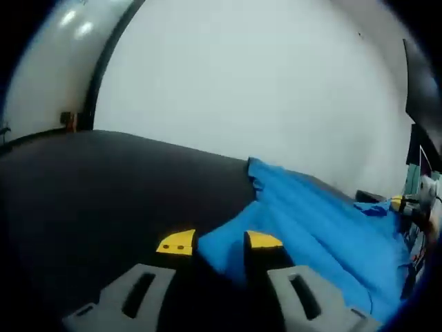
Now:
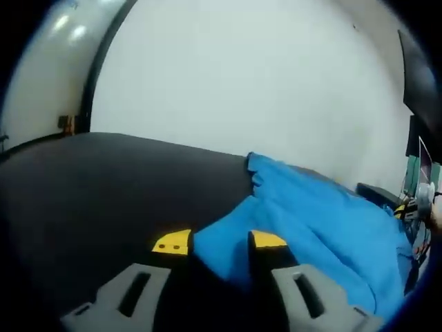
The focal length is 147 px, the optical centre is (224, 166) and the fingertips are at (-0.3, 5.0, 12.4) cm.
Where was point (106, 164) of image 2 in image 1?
[109, 164]
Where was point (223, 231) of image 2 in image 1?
[229, 235]
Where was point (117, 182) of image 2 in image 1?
[121, 183]
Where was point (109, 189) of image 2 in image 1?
[113, 189]
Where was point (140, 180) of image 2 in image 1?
[144, 182]
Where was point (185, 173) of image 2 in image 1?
[188, 175]
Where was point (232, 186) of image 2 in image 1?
[234, 191]
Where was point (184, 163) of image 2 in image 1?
[187, 165]
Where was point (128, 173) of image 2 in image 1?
[132, 173]
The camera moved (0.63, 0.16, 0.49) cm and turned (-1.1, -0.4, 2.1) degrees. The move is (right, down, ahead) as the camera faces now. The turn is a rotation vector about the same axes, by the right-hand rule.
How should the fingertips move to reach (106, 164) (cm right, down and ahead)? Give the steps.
Same point in image 1: (109, 164)
Lens distortion: too large to triangulate
Depth by eye ≈ 21.0 cm
Right of the camera ≈ -22.1 cm
Down from the camera ≈ -0.3 cm
From the fingertips = (right, down, depth) - fingertips = (-22.1, -0.3, 21.0) - (-0.3, 5.0, 12.4) = (-21.8, -5.3, 8.6) cm
Would the fingertips close on that exact spot? no
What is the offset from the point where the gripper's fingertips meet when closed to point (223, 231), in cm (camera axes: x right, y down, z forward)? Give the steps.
Same point in image 1: (229, 235)
Lens distortion: small
Without the rotation = (229, 235) rotated by (1.1, 0.4, -2.1) degrees = (232, 231)
Shift in x = 232 - 223 = 9 px, too small to triangulate
Depth by eye ≈ 13.5 cm
Right of the camera ≈ -0.1 cm
Down from the camera ≈ 6.4 cm
From the fingertips = (right, down, depth) - fingertips = (-0.1, 6.4, 13.5) - (-0.3, 5.0, 12.4) = (0.2, 1.4, 1.1) cm
Would the fingertips close on that exact spot? maybe
